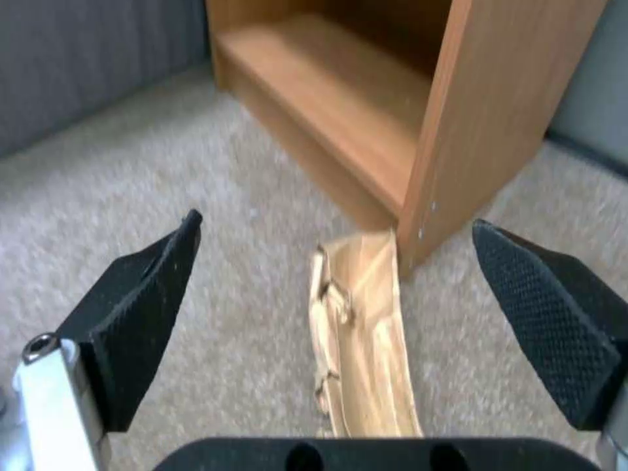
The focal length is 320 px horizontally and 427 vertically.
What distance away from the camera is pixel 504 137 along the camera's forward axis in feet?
1.091

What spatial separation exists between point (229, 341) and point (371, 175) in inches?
6.74

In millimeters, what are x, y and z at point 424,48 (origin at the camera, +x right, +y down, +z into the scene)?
(169, -214, 479)

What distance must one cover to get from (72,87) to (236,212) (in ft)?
0.857

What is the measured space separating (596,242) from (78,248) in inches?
22.52

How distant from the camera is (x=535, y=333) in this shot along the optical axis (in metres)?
0.091

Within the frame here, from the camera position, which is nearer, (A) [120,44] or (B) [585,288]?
(B) [585,288]

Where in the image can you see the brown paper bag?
(367,327)

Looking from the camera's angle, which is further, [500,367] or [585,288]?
[500,367]

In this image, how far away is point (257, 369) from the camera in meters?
0.266

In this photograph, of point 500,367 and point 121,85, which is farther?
point 121,85

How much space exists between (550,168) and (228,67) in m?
0.470

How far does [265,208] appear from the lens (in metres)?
0.363

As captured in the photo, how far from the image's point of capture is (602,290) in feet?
0.267

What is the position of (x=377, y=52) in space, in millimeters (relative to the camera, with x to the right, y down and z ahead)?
(91, -199, 456)

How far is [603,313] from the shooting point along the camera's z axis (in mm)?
75

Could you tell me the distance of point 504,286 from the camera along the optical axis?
10.4 centimetres

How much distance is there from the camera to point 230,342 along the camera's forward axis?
0.278m
